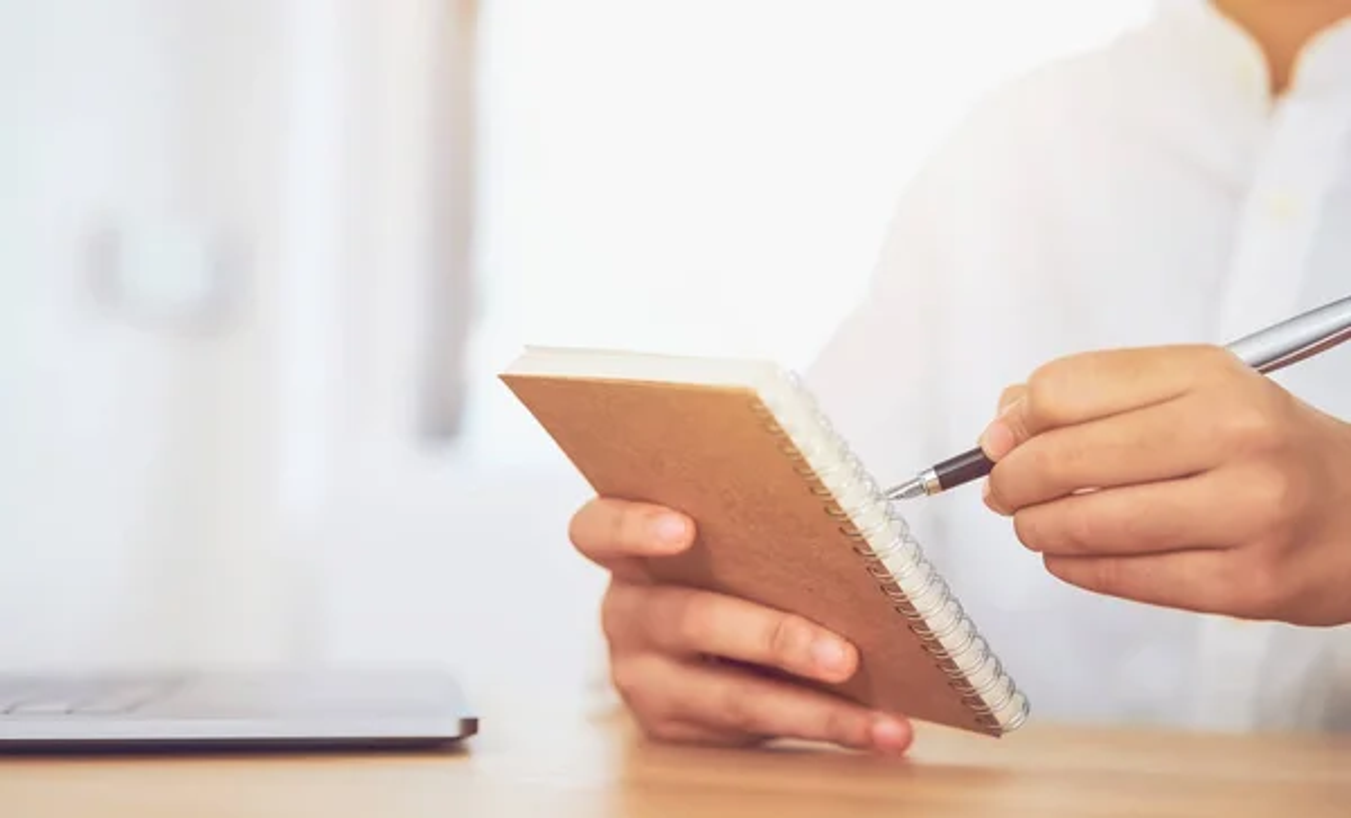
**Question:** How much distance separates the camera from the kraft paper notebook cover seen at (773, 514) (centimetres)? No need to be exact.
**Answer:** Around 72 centimetres.

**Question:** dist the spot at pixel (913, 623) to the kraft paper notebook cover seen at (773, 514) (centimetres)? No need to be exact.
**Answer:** Around 5 centimetres.

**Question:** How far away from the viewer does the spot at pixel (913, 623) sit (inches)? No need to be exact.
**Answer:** Around 29 inches.

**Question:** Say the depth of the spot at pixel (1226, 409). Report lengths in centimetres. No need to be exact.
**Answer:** Around 71 centimetres.

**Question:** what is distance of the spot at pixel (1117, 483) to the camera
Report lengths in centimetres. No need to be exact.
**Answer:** Around 73 centimetres.

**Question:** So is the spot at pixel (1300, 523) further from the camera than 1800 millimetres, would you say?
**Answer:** No.

